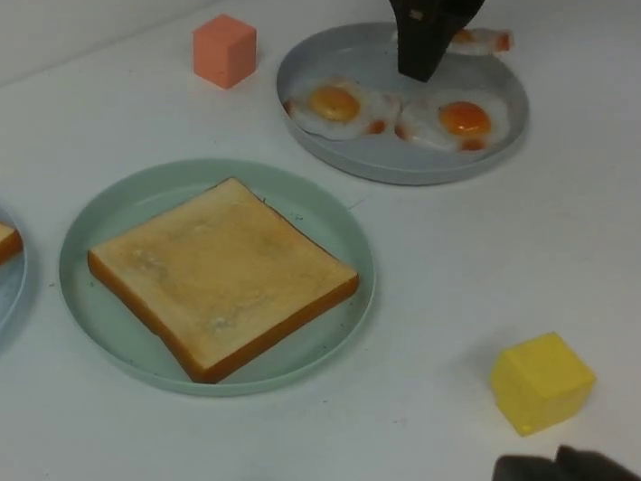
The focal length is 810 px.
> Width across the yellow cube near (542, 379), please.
Approximately 47 mm.
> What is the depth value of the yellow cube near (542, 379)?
About 410 mm from the camera.
